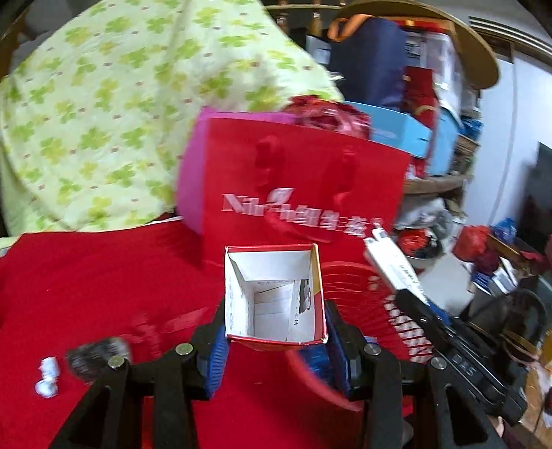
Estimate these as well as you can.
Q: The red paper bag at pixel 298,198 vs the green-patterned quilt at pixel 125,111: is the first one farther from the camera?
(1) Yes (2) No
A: 2
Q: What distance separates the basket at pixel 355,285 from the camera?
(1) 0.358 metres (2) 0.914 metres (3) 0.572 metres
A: 1
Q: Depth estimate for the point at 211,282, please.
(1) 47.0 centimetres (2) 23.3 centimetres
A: 1
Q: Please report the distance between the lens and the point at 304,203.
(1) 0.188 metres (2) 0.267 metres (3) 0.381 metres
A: 3
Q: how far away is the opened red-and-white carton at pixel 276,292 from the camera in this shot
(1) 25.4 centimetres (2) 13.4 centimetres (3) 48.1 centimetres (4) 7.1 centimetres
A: 2
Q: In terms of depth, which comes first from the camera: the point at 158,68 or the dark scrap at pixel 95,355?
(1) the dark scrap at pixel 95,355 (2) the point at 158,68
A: 1
